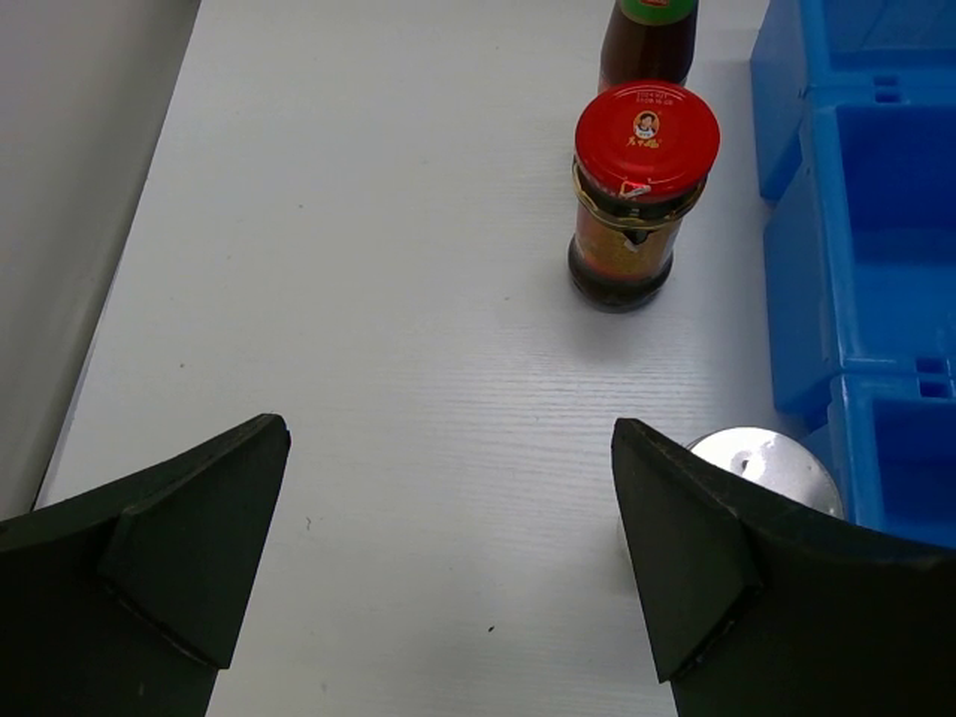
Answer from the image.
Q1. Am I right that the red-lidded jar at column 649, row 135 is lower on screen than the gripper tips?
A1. No.

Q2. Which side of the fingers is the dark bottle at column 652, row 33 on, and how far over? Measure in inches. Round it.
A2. 4 inches to the right.

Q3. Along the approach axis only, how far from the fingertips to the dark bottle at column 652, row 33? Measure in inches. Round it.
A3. 10 inches.

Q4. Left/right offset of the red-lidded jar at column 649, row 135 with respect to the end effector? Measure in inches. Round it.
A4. 3 inches to the right.

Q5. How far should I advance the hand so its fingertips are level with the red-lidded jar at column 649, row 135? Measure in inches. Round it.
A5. 7 inches.

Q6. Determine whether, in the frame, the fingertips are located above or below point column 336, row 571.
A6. Above.

